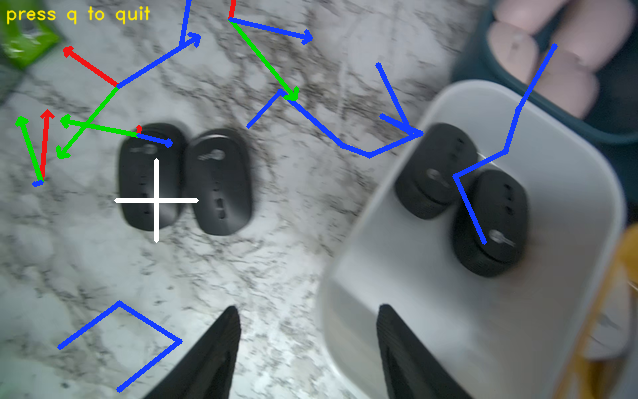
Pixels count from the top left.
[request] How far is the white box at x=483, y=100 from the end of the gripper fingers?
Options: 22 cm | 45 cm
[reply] 22 cm
